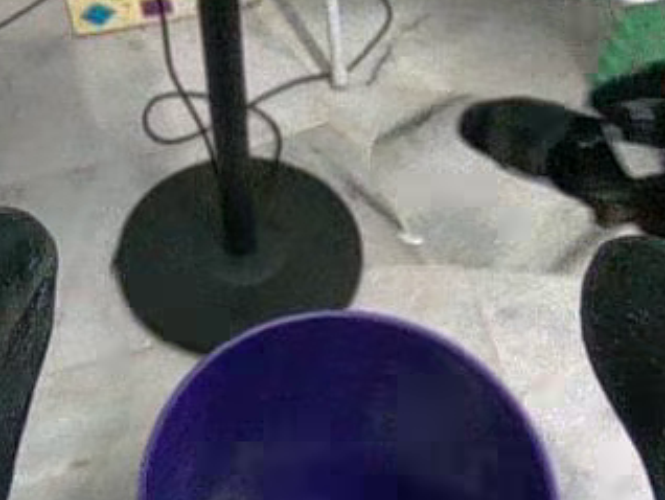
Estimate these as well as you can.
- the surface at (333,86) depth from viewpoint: 1.184m
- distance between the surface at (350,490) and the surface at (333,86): 0.588m
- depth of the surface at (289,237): 1.006m
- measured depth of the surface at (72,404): 0.890m
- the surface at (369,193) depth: 1.076m
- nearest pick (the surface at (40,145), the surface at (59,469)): The surface at (59,469)
